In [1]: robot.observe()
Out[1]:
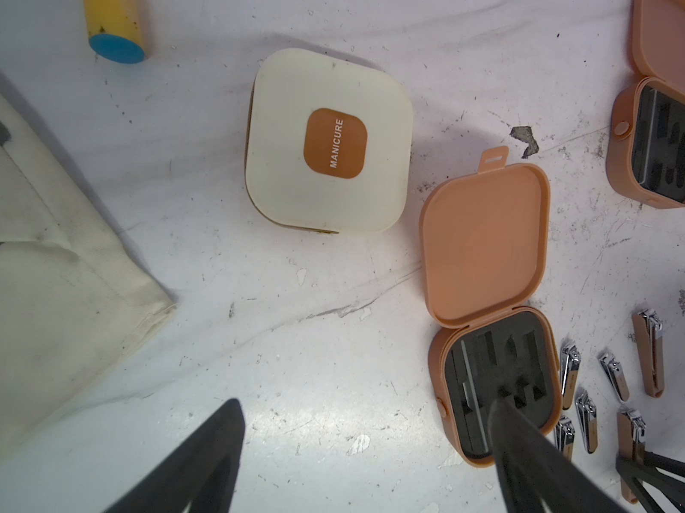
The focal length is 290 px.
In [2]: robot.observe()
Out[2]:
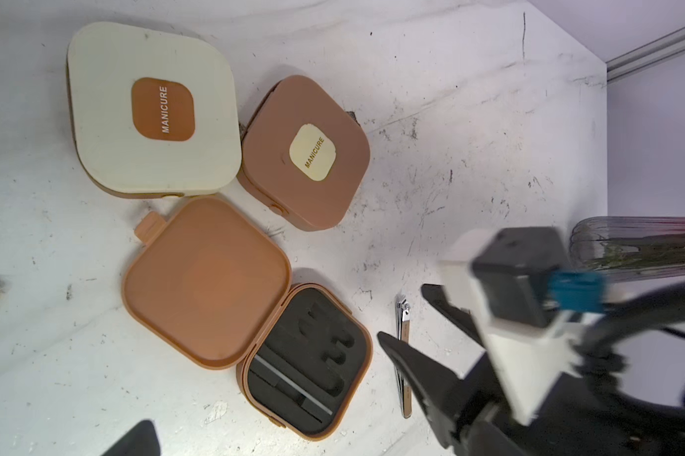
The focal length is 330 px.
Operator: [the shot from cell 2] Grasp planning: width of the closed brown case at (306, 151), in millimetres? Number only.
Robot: 108
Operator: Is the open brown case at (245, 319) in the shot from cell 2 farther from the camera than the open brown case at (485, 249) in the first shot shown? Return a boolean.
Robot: True
